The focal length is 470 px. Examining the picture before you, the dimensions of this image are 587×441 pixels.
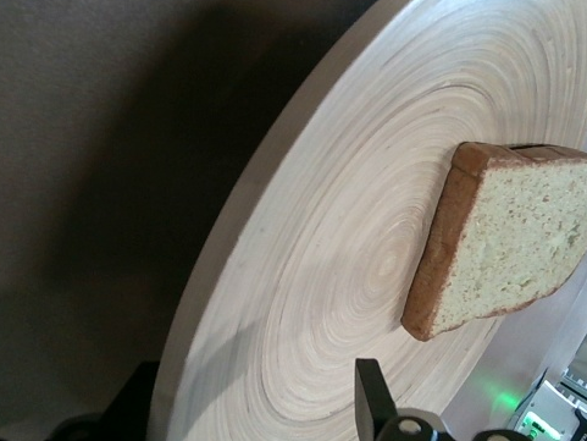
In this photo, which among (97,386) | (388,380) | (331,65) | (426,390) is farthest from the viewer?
(426,390)

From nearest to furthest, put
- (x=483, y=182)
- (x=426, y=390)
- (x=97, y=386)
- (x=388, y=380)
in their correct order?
(x=97, y=386)
(x=483, y=182)
(x=388, y=380)
(x=426, y=390)

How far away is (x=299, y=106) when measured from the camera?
0.104 metres

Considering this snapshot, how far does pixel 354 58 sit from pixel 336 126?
1.20 inches

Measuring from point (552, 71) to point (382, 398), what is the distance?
0.194m

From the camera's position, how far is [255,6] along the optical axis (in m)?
0.135

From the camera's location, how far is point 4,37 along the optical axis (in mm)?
95

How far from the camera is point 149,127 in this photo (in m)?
0.128

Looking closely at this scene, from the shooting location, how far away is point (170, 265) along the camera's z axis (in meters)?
0.156

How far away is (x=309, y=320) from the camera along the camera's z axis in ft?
0.671

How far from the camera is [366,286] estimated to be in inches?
9.25

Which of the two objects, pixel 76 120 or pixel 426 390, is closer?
pixel 76 120

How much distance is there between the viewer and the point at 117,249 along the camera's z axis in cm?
13.8

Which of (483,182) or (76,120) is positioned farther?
(483,182)

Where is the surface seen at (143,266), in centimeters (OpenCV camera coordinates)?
(-4.7, 1.4, 14.8)

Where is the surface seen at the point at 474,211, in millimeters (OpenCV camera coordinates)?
(91, -4, 238)

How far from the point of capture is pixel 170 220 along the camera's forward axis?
0.148m

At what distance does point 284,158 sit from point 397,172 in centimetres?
11.5

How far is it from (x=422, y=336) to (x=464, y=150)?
0.359 ft

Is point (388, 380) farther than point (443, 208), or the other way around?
point (388, 380)

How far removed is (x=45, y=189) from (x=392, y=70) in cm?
10.1

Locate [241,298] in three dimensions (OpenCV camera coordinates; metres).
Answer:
(-0.015, 0.023, 0.138)

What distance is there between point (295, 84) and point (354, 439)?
216 mm
